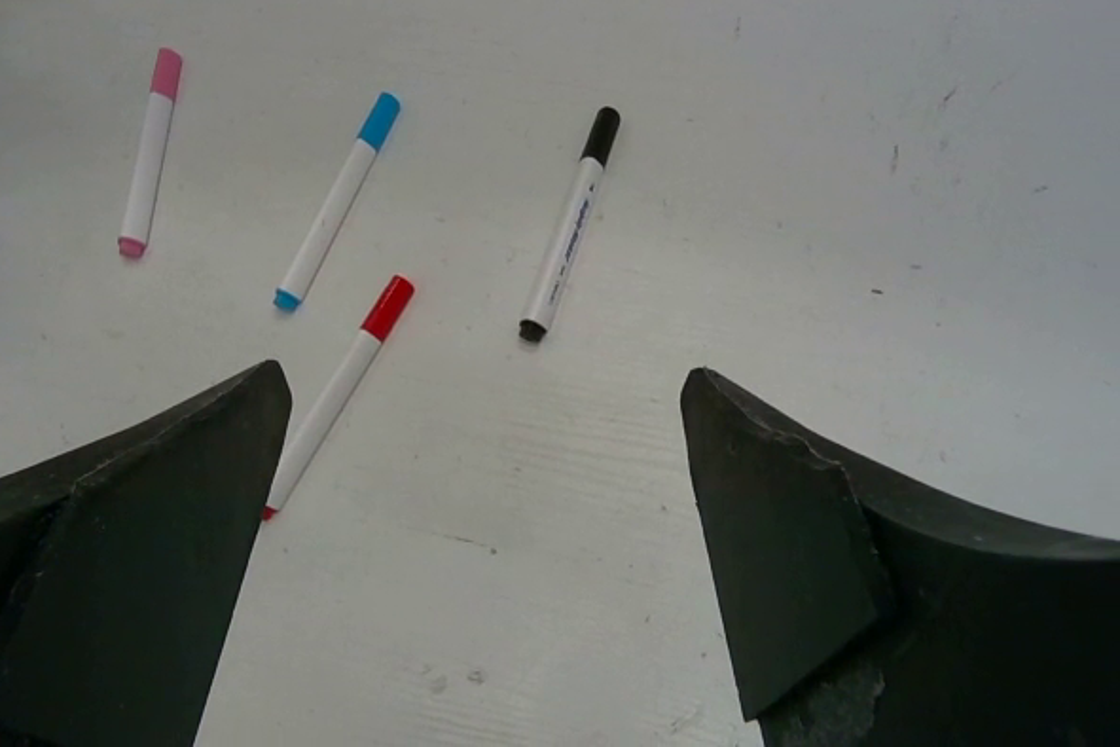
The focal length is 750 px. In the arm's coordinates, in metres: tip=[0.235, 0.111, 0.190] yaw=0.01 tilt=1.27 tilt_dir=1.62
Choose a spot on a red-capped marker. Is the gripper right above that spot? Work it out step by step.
Red-capped marker: pixel (300, 448)
Where the gripper would land: (552, 497)
Offset right in the image ≈ -0.112 m
Offset up in the image ≈ 0.022 m
Image right, in the arm's axes = (cos(yaw), sin(yaw)) = (cos(0.01), sin(0.01)) = (1.000, 0.010)
Image up, in the arm's axes = (-sin(yaw), cos(yaw)) = (-0.010, 1.000)
Move = offset right × image right + offset up × image up = -0.112 × (1.000, 0.010) + 0.022 × (-0.010, 1.000) = (-0.112, 0.021) m
Goal = tip + move = (0.235, 0.111) + (-0.112, 0.021) = (0.123, 0.132) m
Length of the move = √((-0.112)² + 0.021²) = 0.114 m
Lined up (within 0.02 m)? 0.114 ≥ 0.02, so no
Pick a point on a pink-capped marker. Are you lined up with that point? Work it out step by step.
Pink-capped marker: pixel (144, 186)
Where the gripper would land: (552, 497)
Offset right in the image ≈ -0.212 m
Offset up in the image ≈ 0.159 m
Image right, in the arm's axes = (cos(yaw), sin(yaw)) = (cos(0.01), sin(0.01)) = (1.000, 0.010)
Image up, in the arm's axes = (-sin(yaw), cos(yaw)) = (-0.010, 1.000)
Move = offset right × image right + offset up × image up = -0.212 × (1.000, 0.010) + 0.159 × (-0.010, 1.000) = (-0.214, 0.157) m
Goal = tip + move = (0.235, 0.111) + (-0.214, 0.157) = (0.021, 0.268) m
Length of the move = √((-0.214)² + 0.157²) = 0.265 m
Lined up (within 0.02 m)? 0.265 ≥ 0.02, so no
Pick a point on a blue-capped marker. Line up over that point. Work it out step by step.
Blue-capped marker: pixel (372, 135)
Where the gripper would land: (552, 497)
Offset right in the image ≈ -0.088 m
Offset up in the image ≈ 0.178 m
Image right, in the arm's axes = (cos(yaw), sin(yaw)) = (cos(0.01), sin(0.01)) = (1.000, 0.010)
Image up, in the arm's axes = (-sin(yaw), cos(yaw)) = (-0.010, 1.000)
Move = offset right × image right + offset up × image up = -0.088 × (1.000, 0.010) + 0.178 × (-0.010, 1.000) = (-0.090, 0.177) m
Goal = tip + move = (0.235, 0.111) + (-0.090, 0.177) = (0.145, 0.288) m
Length of the move = √((-0.090)² + 0.177²) = 0.199 m
Lined up to begin with (within 0.02 m)? 0.199 ≥ 0.02, so no
